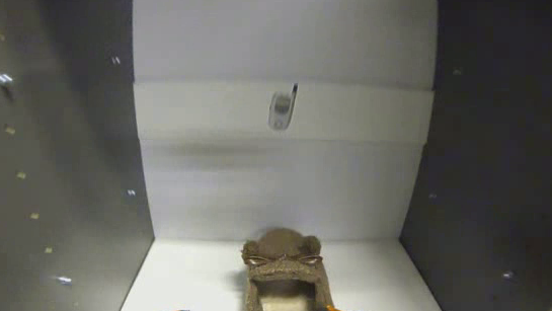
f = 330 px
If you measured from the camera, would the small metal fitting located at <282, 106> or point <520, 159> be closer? Point <520, 159>.
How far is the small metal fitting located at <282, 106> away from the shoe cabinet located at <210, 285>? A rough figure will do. ~9 inches.
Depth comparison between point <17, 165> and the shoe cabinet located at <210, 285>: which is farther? The shoe cabinet located at <210, 285>.
